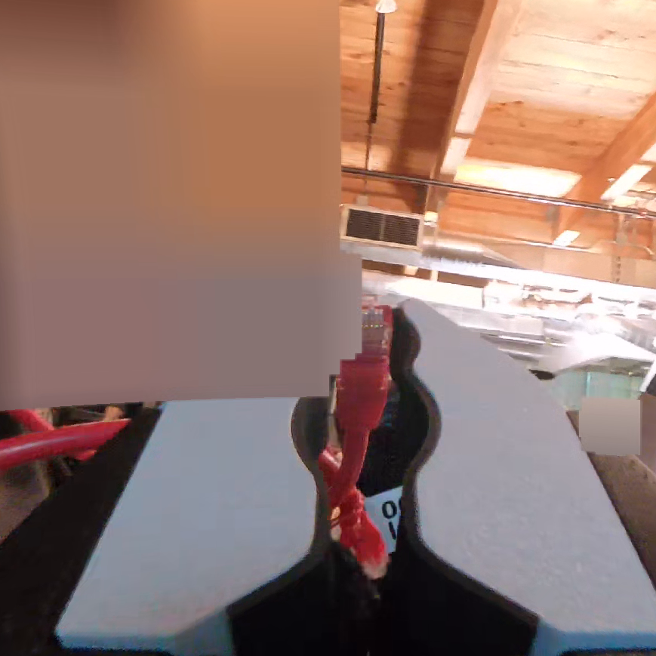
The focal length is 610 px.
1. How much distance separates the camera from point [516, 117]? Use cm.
442.4
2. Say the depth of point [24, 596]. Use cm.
6.8
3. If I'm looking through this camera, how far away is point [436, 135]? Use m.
4.817
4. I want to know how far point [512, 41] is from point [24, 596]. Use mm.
4171
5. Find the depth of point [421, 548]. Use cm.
7.2
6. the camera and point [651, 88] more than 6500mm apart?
No.
